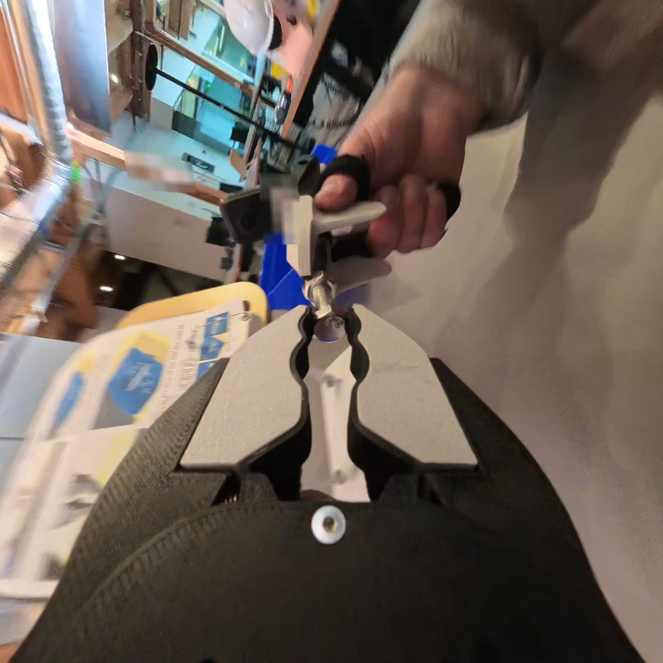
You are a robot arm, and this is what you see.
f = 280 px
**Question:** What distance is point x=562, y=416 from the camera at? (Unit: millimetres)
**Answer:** roughly 189 mm

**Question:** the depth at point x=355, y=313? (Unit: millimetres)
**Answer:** roughly 119 mm

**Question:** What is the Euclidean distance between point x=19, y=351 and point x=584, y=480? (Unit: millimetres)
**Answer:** roughly 5402 mm

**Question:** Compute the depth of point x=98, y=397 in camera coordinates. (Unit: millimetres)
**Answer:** roughly 340 mm

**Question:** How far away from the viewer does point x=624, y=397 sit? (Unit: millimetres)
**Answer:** roughly 165 mm

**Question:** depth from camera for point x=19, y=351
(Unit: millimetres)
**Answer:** roughly 3590 mm

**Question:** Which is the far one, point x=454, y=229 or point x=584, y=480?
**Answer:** point x=454, y=229

